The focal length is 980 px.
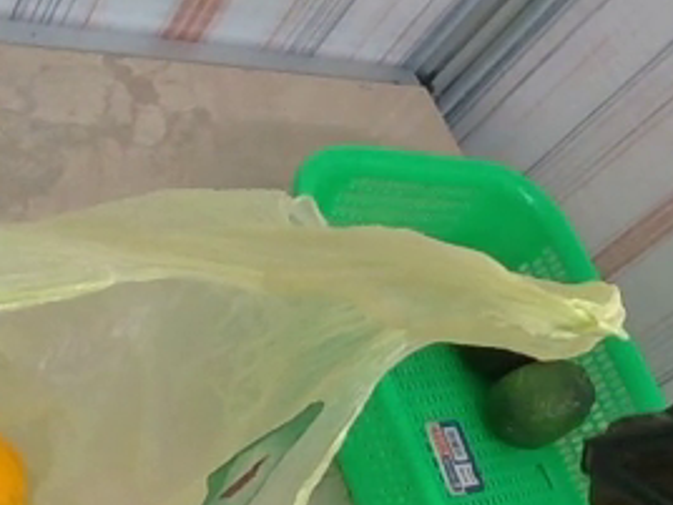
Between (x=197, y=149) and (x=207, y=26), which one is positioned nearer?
(x=197, y=149)

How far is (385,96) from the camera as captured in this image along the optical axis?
90.5cm

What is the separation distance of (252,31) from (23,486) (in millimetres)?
537

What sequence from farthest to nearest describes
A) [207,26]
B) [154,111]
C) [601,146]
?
[601,146] > [207,26] > [154,111]

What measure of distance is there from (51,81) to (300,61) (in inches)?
10.69

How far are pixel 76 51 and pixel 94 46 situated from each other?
0.131 ft

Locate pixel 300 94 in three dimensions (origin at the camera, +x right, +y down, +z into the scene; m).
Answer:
(-0.029, -0.129, 0.824)

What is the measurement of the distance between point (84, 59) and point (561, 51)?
0.437 meters

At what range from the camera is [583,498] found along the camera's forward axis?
28.55 inches

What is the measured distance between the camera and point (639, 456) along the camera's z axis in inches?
14.43

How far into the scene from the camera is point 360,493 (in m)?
0.578

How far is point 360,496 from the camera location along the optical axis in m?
0.579

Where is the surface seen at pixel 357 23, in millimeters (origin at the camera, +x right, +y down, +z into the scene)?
(20, -201, 893)

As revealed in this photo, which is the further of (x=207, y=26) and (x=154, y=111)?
(x=207, y=26)

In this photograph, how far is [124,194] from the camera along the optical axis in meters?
0.643

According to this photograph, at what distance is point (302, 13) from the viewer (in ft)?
2.772

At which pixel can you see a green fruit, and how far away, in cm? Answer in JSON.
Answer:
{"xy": [543, 403], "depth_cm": 67.2}

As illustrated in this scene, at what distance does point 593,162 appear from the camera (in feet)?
2.914
